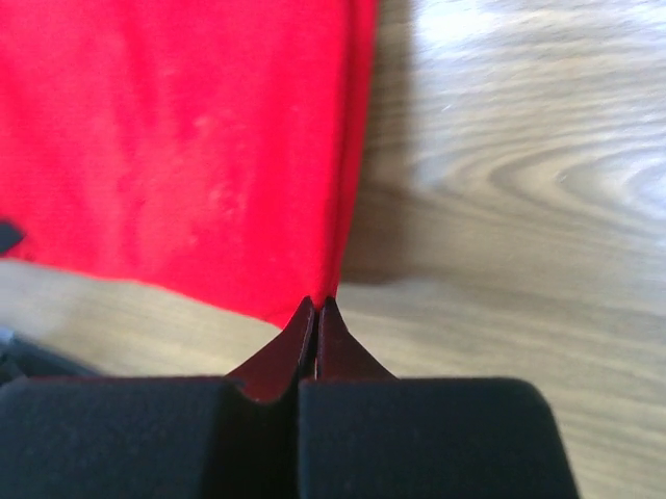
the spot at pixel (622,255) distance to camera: 0.13m
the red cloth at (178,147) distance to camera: 0.19m
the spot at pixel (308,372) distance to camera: 0.09m
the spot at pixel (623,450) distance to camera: 0.16m
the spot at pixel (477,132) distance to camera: 0.14m
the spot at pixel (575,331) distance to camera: 0.15m
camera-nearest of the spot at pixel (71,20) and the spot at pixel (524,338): The spot at pixel (524,338)
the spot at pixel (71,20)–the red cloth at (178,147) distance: 0.08m
